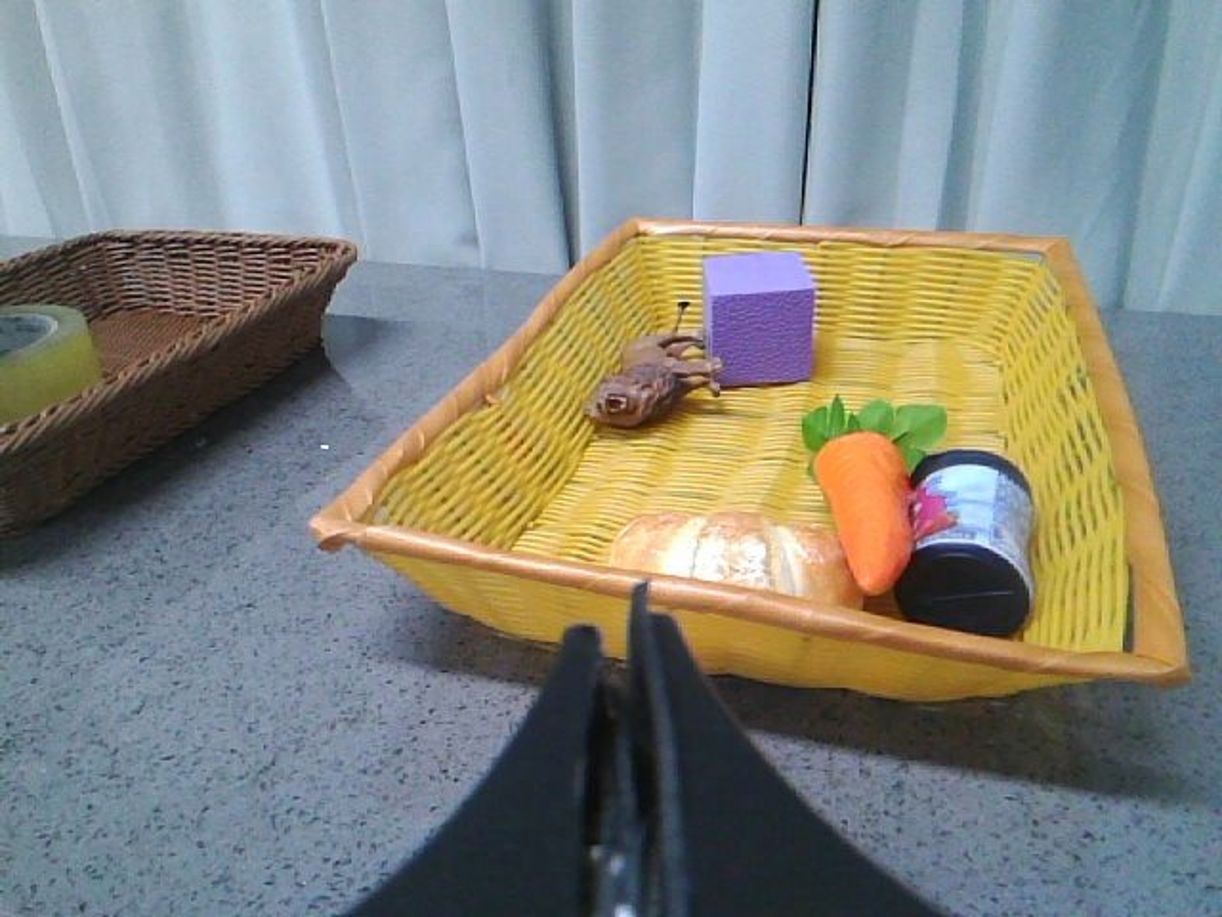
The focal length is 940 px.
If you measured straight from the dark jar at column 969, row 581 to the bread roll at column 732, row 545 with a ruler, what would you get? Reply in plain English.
Best guess: 9.0 cm.
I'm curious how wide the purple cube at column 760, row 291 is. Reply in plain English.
Just about 6.2 cm.
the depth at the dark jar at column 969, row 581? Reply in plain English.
Roughly 34.4 cm from the viewpoint.
